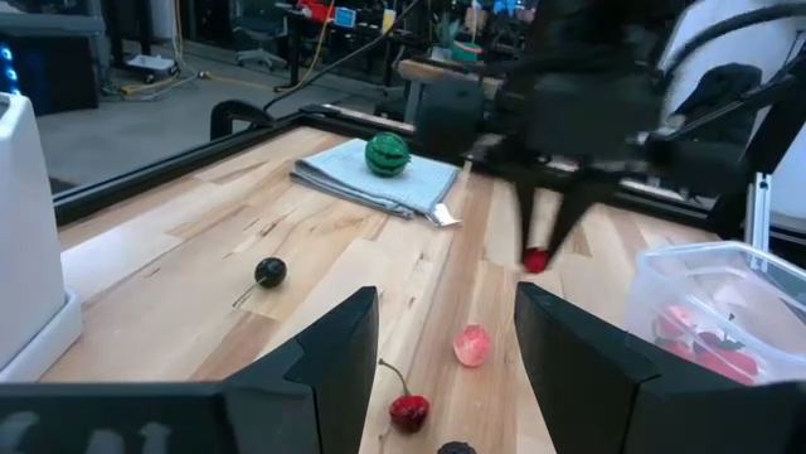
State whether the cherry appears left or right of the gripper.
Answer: Right
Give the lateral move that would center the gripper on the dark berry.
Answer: Left by 12.1 cm
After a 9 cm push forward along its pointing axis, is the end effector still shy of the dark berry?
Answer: Yes
